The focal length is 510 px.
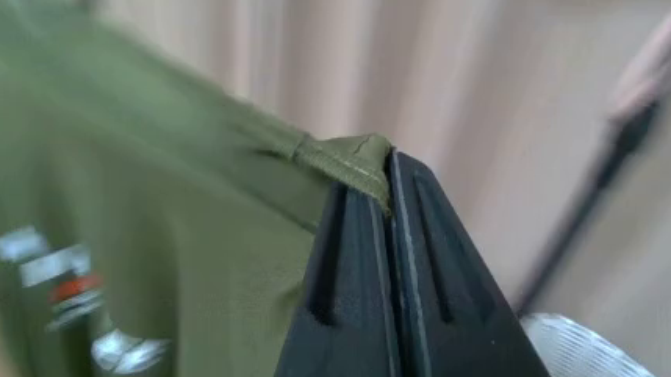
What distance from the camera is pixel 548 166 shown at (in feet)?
2.66

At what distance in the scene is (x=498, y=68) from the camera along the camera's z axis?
75.6cm

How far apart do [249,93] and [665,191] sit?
74.3cm

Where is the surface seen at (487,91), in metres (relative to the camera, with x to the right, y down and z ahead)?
(0.236, -0.151, 0.785)

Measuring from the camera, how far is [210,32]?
932 millimetres

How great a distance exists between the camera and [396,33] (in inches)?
30.85

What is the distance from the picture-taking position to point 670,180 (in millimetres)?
762

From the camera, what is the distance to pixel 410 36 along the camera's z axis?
2.580 feet

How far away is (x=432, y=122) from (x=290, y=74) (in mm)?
266

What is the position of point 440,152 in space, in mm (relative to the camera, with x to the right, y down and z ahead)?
(186, -65, 900)

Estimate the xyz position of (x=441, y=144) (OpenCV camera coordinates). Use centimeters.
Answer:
(18.7, -7.8, 89.1)

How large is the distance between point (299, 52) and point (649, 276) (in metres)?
0.73

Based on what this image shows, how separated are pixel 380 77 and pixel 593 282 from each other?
0.53 metres

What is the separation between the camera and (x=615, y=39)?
660mm

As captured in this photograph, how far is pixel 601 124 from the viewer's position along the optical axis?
2.419 feet

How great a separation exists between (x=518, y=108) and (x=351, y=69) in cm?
28.4

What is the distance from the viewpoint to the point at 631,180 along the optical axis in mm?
782

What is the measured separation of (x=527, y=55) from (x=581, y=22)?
0.08 meters
